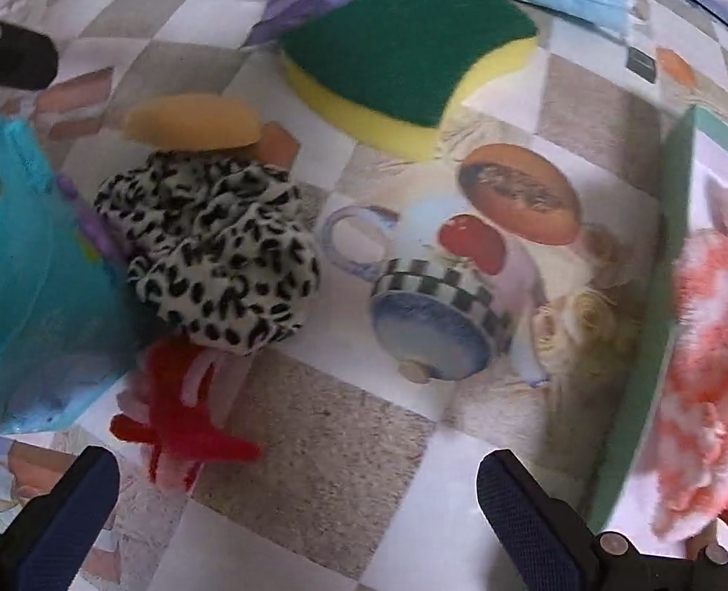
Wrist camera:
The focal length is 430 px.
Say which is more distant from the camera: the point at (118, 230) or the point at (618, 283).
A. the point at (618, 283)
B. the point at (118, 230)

A.

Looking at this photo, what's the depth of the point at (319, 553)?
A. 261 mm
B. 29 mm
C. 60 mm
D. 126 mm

D.

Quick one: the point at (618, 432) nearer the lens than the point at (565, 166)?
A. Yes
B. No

A.

